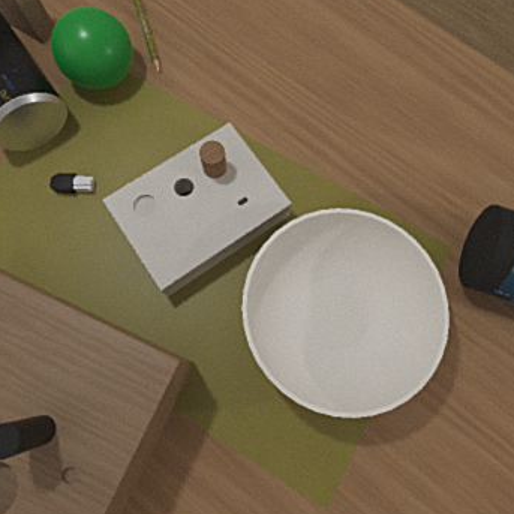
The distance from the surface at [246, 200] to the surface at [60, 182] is 0.161 m.
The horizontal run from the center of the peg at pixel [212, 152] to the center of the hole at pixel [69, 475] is 0.230 m.
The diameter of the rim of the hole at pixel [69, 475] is 0.009 m.
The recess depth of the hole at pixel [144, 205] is 0.004 m.
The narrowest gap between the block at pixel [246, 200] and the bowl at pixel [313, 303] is 0.022 m.
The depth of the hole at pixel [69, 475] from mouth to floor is 0.004 m.
